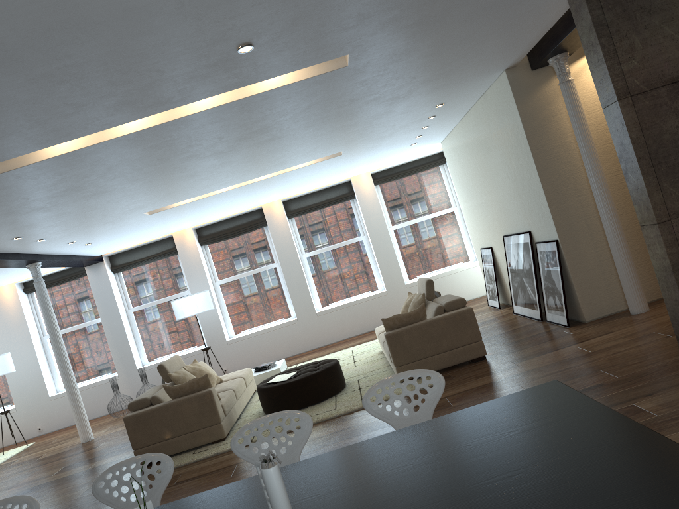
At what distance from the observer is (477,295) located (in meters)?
11.6

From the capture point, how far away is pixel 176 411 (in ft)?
20.7

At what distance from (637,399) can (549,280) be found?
320 centimetres

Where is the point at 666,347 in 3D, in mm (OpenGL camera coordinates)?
(2698, -768, -4849)

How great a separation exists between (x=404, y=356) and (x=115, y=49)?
168 inches

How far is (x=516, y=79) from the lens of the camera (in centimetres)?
663

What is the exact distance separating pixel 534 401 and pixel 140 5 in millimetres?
2603

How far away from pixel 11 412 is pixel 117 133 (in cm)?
907

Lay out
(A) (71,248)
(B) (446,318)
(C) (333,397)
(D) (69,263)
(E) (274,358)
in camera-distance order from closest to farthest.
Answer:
(B) (446,318)
(C) (333,397)
(A) (71,248)
(D) (69,263)
(E) (274,358)

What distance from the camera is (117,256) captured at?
11834mm

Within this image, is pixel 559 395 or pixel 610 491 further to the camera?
pixel 559 395

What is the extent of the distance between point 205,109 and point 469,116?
15.6 feet

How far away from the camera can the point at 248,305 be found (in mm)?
11891

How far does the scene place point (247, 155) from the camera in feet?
22.6

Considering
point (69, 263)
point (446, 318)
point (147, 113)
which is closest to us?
point (147, 113)

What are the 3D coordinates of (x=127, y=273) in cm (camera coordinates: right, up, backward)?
(-429, -38, -1192)

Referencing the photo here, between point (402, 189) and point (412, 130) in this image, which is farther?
point (402, 189)

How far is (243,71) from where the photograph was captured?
167 inches

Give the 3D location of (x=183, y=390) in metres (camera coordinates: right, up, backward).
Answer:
(-1.70, -1.48, -6.40)

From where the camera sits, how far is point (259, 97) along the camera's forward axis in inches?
193

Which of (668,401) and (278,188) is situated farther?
(278,188)

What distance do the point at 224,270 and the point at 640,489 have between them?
10.9m

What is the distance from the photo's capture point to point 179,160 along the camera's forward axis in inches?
242
